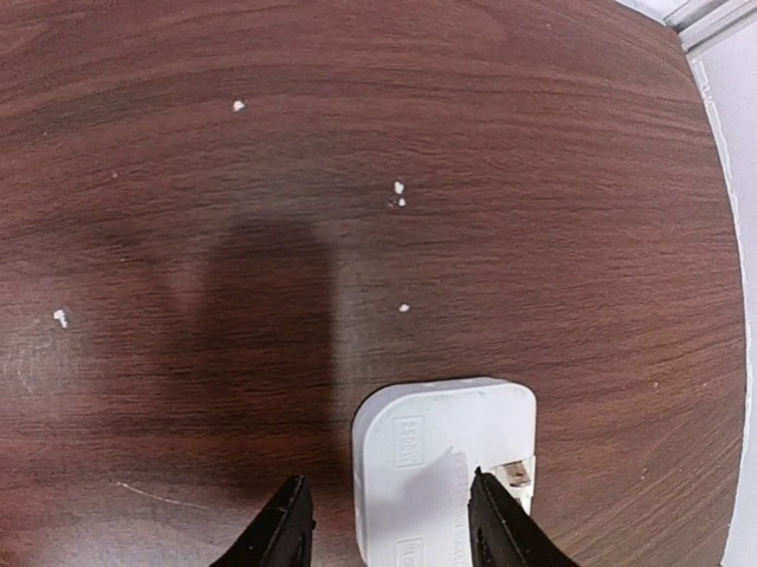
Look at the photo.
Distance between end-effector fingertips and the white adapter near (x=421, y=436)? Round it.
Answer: Approximately 0.02 meters.
